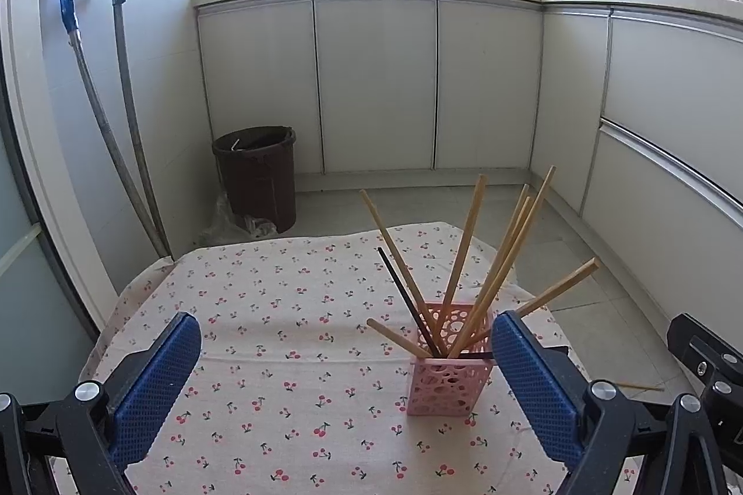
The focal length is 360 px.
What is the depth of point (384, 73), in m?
1.110
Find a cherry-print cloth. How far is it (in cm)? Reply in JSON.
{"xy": [288, 452], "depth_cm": 28.6}
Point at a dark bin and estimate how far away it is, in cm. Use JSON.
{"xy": [255, 158], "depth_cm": 95.3}
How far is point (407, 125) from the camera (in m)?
1.204
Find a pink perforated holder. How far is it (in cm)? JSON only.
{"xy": [443, 386], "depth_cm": 28.5}
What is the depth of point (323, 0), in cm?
98.6
